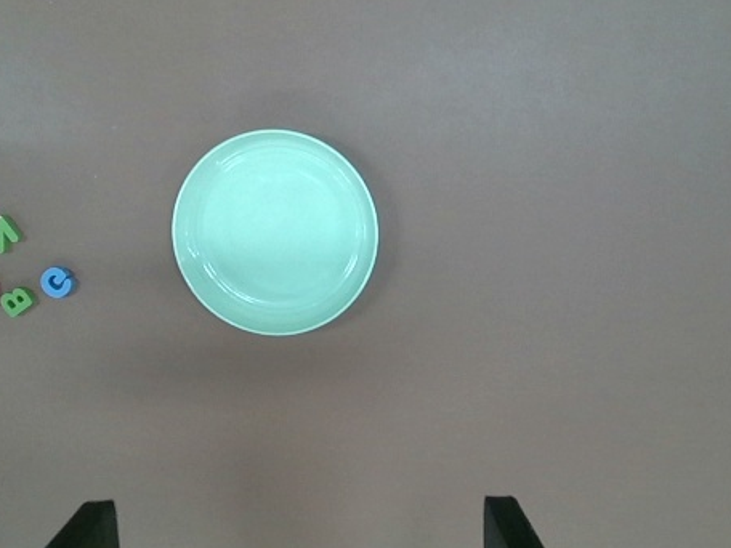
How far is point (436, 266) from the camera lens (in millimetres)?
619

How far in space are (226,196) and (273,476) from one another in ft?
0.999

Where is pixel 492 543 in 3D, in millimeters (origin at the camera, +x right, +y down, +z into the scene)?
(30, 64, 146)

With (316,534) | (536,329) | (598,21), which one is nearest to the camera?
(598,21)

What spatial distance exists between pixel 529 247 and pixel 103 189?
0.428 meters

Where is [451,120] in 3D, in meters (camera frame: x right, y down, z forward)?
(0.081, -0.145, 0.592)

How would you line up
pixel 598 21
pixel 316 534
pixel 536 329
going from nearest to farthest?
pixel 598 21, pixel 536 329, pixel 316 534

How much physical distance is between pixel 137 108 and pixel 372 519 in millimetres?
494

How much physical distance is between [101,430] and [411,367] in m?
0.344

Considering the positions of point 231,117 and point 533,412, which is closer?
point 231,117

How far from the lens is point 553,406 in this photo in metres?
0.642

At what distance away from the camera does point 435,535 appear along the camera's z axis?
0.674 metres

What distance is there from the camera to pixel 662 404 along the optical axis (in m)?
0.638

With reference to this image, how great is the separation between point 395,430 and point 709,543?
358 millimetres

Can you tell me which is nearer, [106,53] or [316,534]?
[106,53]

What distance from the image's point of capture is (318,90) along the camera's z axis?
0.591 m

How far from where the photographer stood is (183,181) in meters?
0.610

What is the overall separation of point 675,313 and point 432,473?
11.62 inches

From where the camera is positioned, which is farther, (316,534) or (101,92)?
(316,534)

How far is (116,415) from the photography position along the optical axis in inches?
25.94

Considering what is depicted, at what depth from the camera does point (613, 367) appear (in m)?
0.633

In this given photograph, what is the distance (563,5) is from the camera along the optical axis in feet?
1.872

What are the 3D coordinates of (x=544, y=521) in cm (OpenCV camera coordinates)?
(19.1, 26.6, 66.6)
